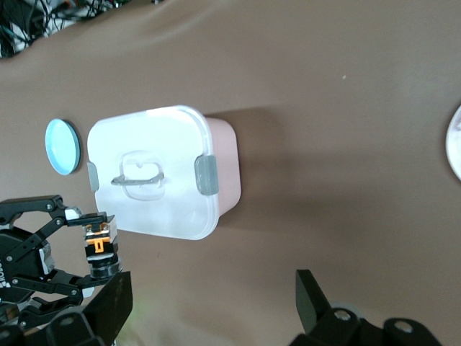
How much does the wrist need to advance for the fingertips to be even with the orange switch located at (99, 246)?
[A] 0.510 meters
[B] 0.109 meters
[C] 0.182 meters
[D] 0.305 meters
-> C
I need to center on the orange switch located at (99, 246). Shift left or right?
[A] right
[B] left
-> B
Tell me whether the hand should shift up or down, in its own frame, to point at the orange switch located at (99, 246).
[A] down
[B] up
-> A
